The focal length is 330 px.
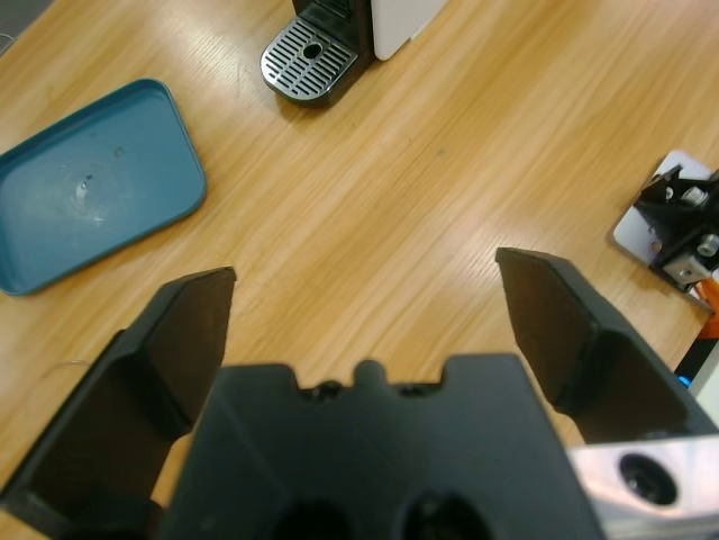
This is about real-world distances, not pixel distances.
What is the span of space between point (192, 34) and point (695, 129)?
53.5cm

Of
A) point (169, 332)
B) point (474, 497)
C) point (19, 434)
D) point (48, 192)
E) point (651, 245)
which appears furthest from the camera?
point (48, 192)

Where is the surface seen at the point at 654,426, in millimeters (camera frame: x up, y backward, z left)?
(-25, -61, -54)

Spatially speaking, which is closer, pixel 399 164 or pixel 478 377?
pixel 478 377

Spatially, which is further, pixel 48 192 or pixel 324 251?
pixel 48 192

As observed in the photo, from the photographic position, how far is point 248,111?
349 mm

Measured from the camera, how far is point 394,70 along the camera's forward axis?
0.345 metres

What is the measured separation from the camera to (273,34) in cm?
36.3

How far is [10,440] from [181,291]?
39.8cm

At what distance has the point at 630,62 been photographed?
12.84 inches

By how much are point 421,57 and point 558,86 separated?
140 mm

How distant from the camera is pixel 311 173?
0.333 metres

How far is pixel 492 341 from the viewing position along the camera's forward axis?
0.961 ft

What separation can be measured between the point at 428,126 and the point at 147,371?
0.335 metres

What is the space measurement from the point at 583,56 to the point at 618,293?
0.792 ft

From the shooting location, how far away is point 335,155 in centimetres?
33.4

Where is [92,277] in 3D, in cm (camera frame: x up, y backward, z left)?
(1.4, -33.0, 27.4)

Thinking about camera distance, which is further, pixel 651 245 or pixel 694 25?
pixel 694 25

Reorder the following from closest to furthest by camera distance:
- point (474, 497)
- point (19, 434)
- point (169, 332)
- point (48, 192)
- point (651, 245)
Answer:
point (474, 497), point (169, 332), point (651, 245), point (19, 434), point (48, 192)

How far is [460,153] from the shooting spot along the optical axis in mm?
324

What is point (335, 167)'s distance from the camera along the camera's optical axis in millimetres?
332

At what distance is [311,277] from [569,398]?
25.7 centimetres

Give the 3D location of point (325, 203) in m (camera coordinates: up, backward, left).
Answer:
(0.087, -0.327, 0.041)
